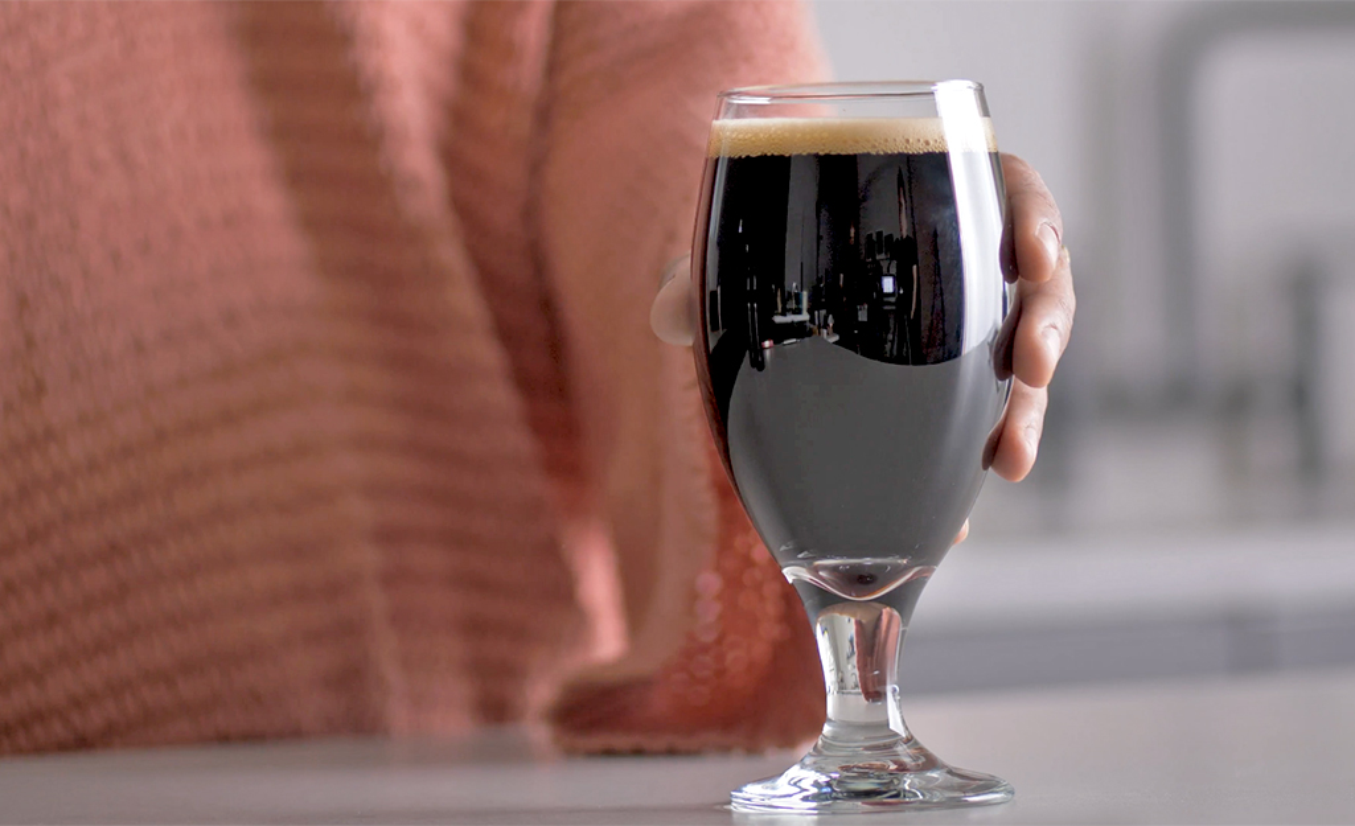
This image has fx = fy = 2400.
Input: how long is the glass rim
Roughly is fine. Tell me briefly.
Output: I make the glass rim about 6 cm.
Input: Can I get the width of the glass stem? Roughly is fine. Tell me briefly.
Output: Just about 2 cm.
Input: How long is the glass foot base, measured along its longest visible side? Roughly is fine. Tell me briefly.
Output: Approximately 7 cm.
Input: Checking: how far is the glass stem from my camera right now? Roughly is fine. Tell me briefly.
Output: 58 cm, roughly.
